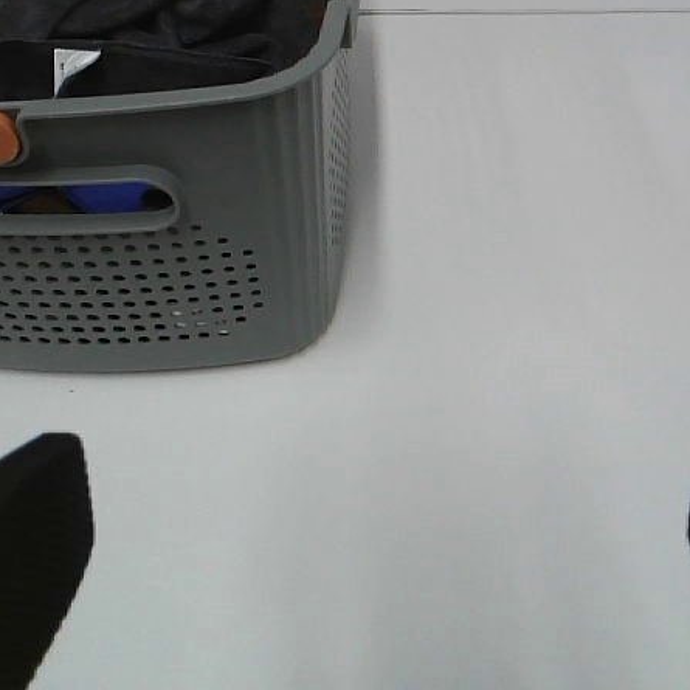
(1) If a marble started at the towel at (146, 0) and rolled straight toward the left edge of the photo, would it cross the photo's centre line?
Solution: no
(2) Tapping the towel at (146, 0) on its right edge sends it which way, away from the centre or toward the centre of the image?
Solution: away from the centre
